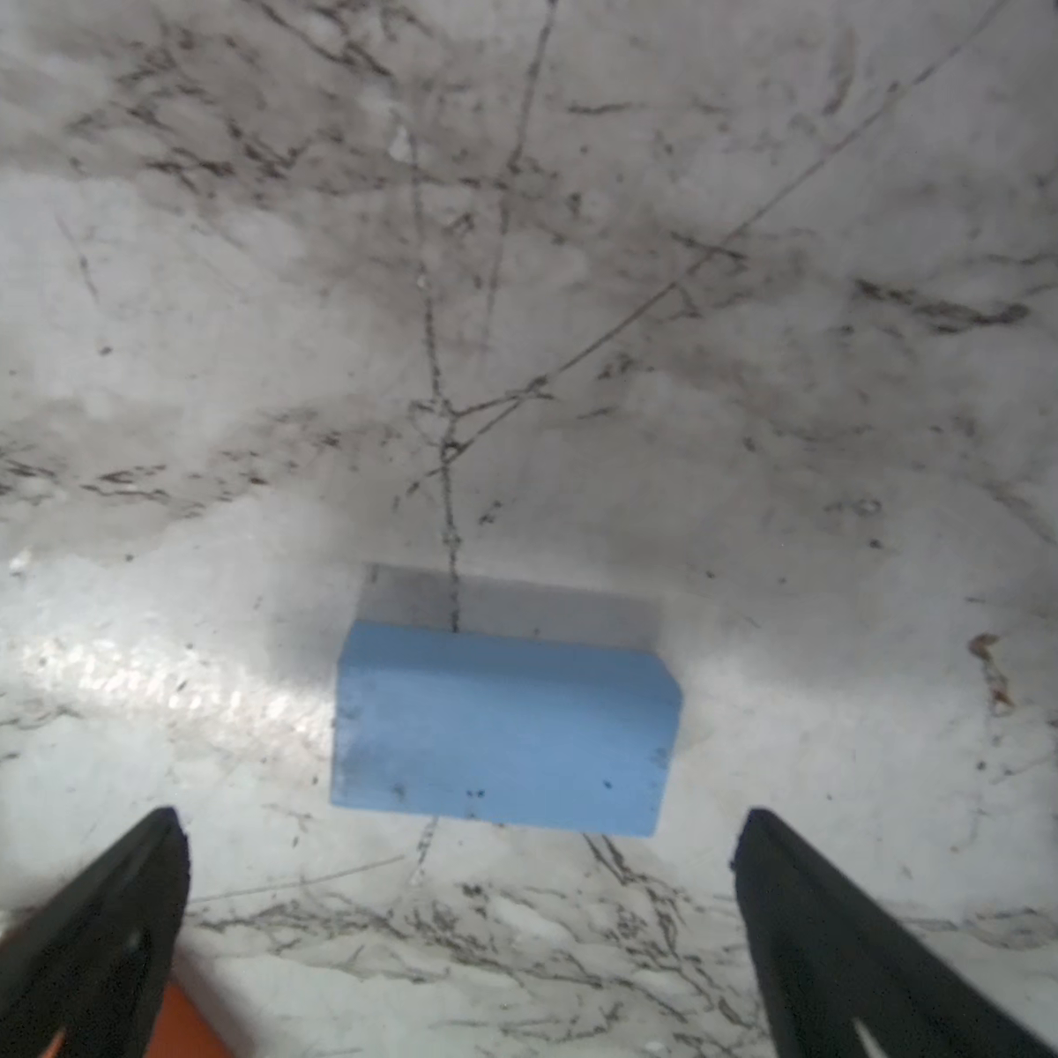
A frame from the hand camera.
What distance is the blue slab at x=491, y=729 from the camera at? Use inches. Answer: about 4.1 in
